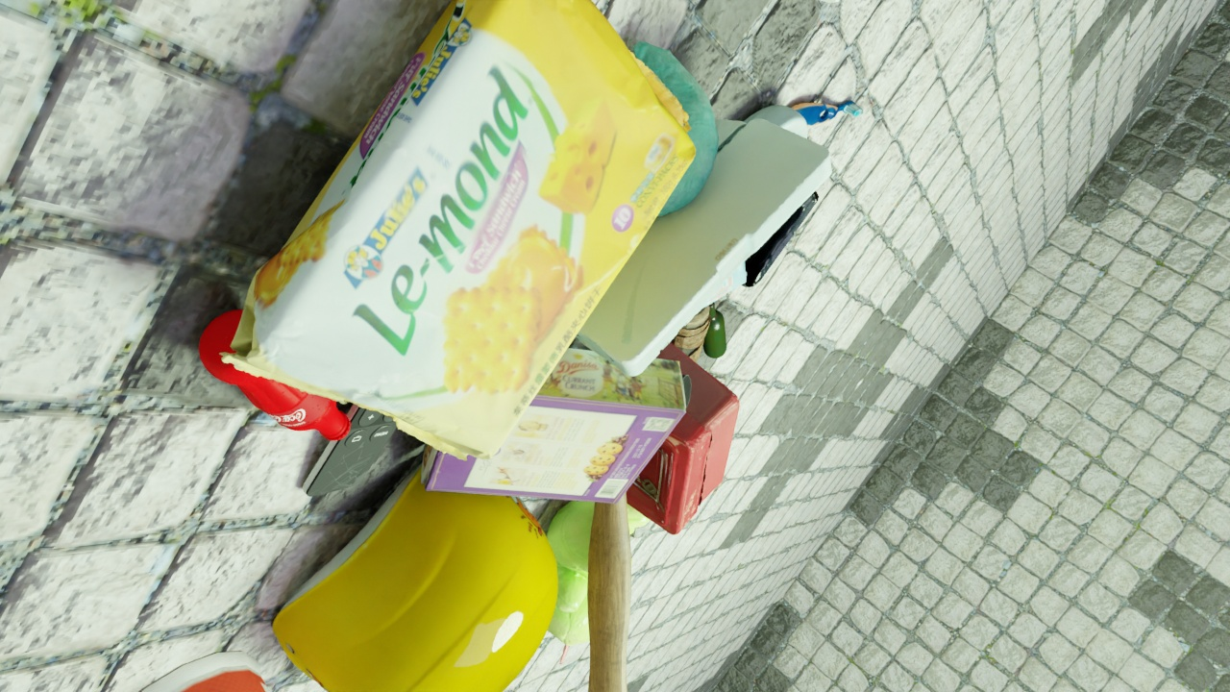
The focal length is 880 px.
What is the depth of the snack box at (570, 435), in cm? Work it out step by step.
Edges: (426, 488), (678, 364)
True size across the view: about 19.0 cm
Apparent size = sqrt((678 - 426)^2 + (488 - 364)^2) = 281 px
Depth = focal length * true size / apparent size = 880 * 19.0 / 281 = 59.5 cm
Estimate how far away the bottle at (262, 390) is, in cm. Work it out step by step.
Edges: (214, 317), (340, 440)
True size across the view: about 9.4 cm
Apparent size = sqrt((340 - 214)^2 + (440 - 317)^2) = 176 px
Depth = focal length * true size / apparent size = 880 * 9.4 / 176 = 47.0 cm
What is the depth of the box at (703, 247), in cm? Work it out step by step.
Edges: (789, 129), (623, 372)
True size across the view: about 19.2 cm
Apparent size = sqrt((789 - 623)^2 + (372 - 129)^2) = 294 px
Depth = focal length * true size / apparent size = 880 * 19.2 / 294 = 57.5 cm
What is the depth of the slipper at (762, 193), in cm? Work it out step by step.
Edges: (781, 105), (717, 302)
True size across the view: about 16.6 cm
Apparent size = sqrt((781 - 717)^2 + (302 - 105)^2) = 207 px
Depth = focal length * true size / apparent size = 880 * 16.6 / 207 = 70.6 cm
